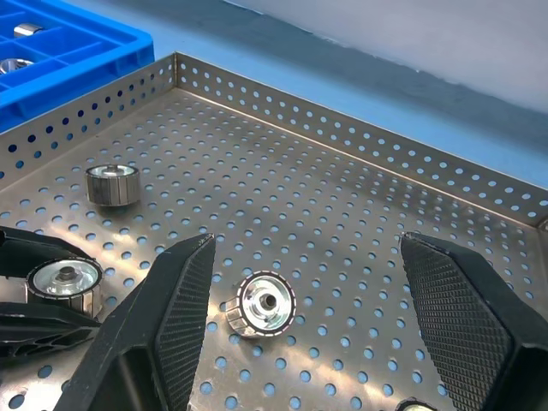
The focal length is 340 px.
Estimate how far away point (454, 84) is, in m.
0.618
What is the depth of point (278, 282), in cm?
20.7
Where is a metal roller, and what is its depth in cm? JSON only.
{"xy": [113, 183], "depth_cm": 24.0}
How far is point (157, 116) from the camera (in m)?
0.364
